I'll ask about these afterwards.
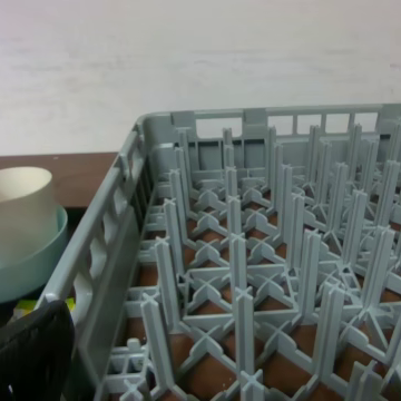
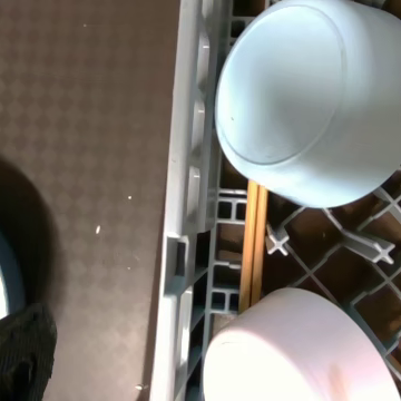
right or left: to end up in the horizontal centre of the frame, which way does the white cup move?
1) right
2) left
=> 2
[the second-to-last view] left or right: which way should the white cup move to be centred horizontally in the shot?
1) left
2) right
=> 2
